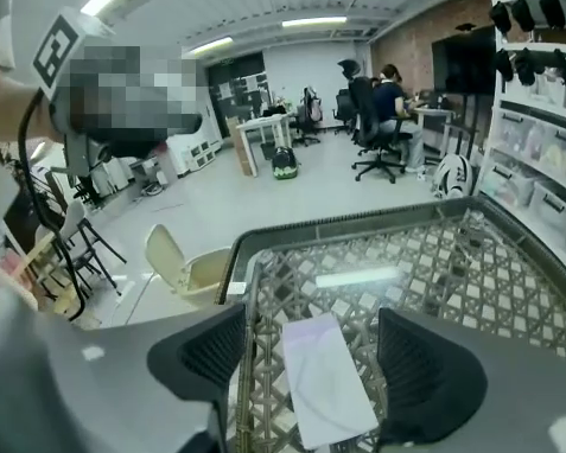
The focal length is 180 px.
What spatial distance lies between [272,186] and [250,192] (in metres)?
0.271

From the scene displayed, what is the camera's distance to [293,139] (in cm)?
407.2

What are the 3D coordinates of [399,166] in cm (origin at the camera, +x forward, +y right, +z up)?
(182.2, 139.2, 73.5)

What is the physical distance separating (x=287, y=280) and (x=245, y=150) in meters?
2.539

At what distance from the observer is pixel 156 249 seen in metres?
0.568

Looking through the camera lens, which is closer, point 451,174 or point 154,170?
point 451,174

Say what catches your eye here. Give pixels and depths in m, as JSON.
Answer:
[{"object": "dark-framed lattice table", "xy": [344, 227], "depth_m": 0.351}, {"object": "cream trash bin", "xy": [195, 263], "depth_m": 0.757}]

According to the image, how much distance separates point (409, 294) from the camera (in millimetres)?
211

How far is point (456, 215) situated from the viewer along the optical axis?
0.300m

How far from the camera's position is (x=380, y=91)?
1358 mm

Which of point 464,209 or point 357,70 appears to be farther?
point 357,70

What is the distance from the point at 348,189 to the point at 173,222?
2.038 metres

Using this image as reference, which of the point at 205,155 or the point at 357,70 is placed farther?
the point at 205,155

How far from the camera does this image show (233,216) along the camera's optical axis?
1.809 m

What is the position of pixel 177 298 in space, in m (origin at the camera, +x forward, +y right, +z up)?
(1.156, -0.750, -0.499)

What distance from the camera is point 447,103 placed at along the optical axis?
156.1 cm

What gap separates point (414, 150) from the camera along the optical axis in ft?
5.430

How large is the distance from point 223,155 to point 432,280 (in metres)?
5.073
